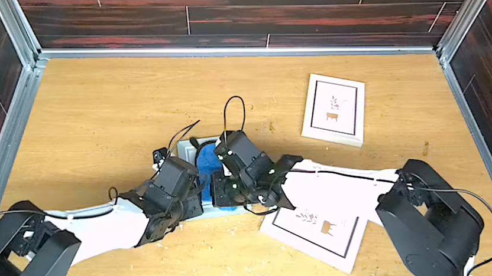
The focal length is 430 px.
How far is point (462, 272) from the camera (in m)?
0.500
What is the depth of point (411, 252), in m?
0.502
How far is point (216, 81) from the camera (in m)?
1.177
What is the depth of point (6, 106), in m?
1.147
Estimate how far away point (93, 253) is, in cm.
55.8
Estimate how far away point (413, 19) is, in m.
1.186
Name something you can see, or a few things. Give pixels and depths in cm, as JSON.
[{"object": "white picture frame black border", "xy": [333, 112], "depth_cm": 109.1}]
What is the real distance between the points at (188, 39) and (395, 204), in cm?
84.2
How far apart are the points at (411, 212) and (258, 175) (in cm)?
28.2
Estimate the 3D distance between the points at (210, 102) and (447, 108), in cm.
61.2
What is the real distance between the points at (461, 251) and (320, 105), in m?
0.615
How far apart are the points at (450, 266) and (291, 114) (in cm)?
63.8
